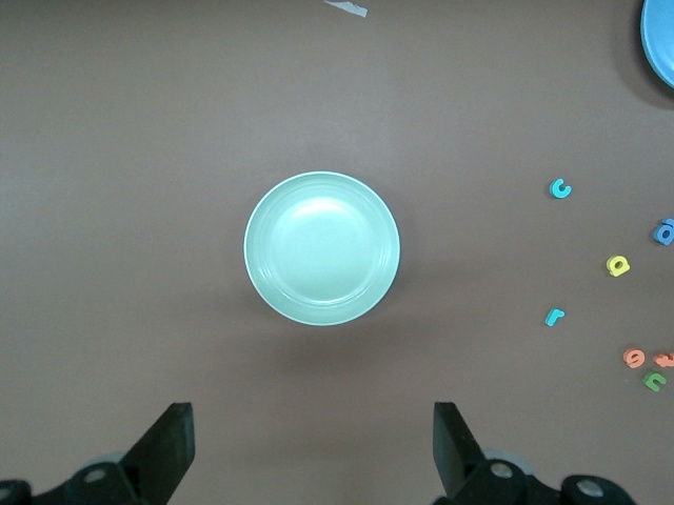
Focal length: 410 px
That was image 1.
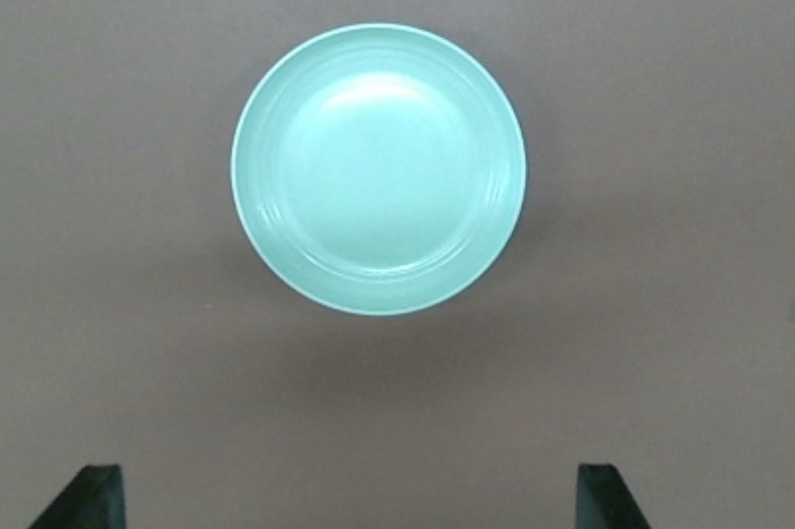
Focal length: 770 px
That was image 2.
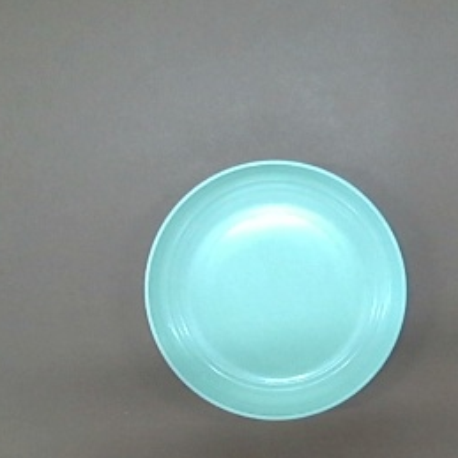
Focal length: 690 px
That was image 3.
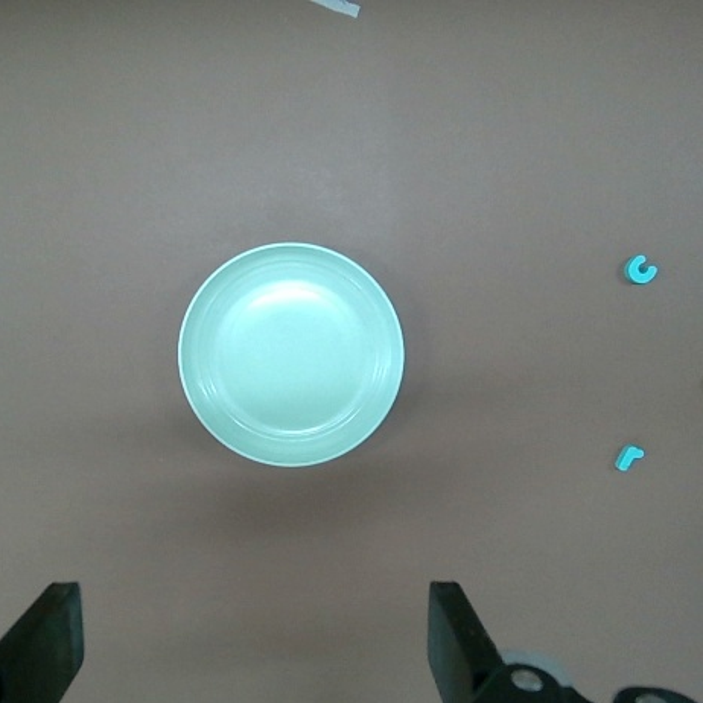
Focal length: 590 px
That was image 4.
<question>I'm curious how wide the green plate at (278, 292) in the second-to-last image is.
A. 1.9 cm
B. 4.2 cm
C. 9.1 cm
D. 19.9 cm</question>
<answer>D</answer>
